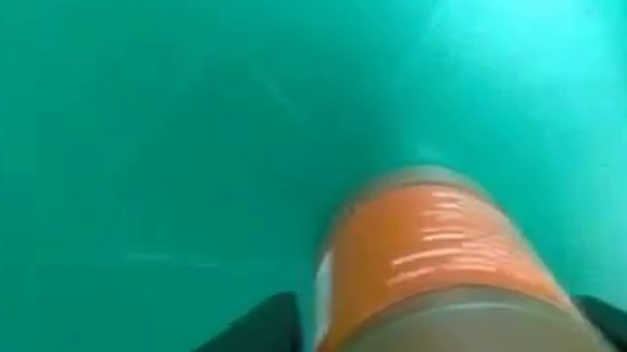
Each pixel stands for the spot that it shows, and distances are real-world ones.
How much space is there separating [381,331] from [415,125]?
63mm

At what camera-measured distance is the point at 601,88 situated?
0.131m

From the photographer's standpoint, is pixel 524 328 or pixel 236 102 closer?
pixel 524 328

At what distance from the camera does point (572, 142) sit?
0.135m

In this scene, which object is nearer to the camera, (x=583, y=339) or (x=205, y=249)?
(x=583, y=339)

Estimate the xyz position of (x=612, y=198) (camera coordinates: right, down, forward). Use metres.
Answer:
(0.069, 0.005, 0.137)

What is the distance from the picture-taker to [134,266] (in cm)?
14.8

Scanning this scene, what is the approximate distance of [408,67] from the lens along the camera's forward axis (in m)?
0.132

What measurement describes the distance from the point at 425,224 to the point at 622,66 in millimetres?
59

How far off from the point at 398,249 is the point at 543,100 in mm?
53

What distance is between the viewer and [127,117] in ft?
0.455

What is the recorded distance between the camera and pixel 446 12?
129 mm

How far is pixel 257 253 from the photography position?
14.5 cm

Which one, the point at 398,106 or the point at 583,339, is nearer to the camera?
the point at 583,339

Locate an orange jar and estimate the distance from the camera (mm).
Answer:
[448, 347], 73 mm

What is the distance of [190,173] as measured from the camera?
14.1 centimetres

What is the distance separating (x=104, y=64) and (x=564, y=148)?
0.101 m

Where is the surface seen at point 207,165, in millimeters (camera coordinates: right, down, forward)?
(-23, -2, 141)
